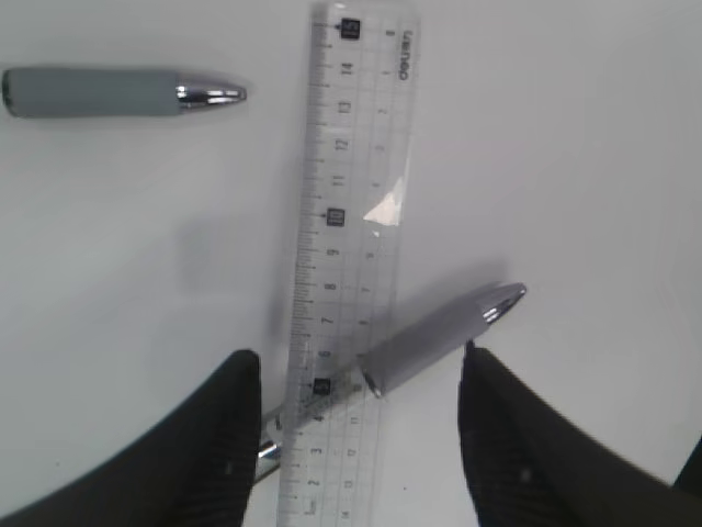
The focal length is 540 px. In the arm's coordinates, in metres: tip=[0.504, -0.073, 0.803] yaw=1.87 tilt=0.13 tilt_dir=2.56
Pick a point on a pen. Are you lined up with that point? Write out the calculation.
Pen: at (35, 92)
Spot straight below the gripper: (345, 309)
Offset right in the image ~ -0.075 m
Offset up in the image ~ 0.062 m
Image right, in the arm's axes = (cos(yaw), sin(yaw)) = (cos(1.87), sin(1.87)) = (-0.295, 0.956)
Image up, in the arm's axes = (-sin(yaw), cos(yaw)) = (-0.956, -0.295)
Move = offset right * image right + offset up * image up = -0.075 * (-0.295, 0.956) + 0.062 * (-0.956, -0.295) = (-0.037, -0.090) m
Target = tip + move = (0.504, -0.073) + (-0.037, -0.090) = (0.467, -0.163) m
Length of the move = sqrt((-0.037)**2 + (-0.090)**2) = 0.097 m
Lined up (within 0.02 m)? 0.097 >= 0.02, so no
